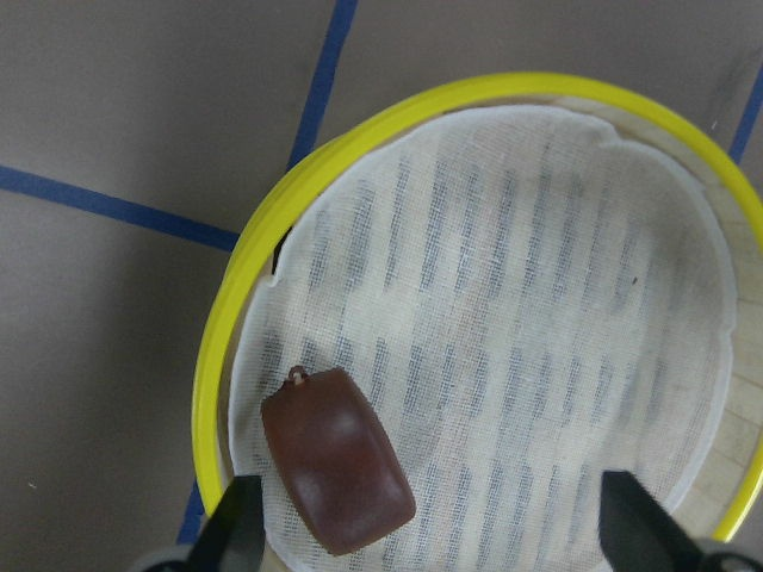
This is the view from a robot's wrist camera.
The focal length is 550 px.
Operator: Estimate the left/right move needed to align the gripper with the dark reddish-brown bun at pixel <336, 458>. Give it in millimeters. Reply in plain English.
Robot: 28 mm to the left.
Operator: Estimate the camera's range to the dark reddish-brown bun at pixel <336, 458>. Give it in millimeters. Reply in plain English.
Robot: 181 mm.
